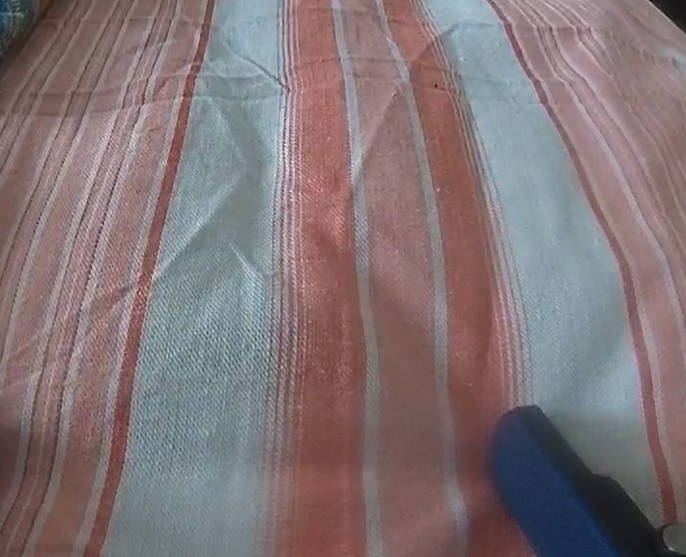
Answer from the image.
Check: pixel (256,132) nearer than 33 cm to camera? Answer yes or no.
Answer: Yes.
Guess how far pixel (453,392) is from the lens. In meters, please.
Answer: 0.107
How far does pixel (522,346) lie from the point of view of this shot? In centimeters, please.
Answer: 11.5
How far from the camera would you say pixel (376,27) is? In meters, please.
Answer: 0.188
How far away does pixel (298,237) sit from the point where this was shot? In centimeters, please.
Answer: 12.5
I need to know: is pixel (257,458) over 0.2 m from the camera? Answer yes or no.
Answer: No.
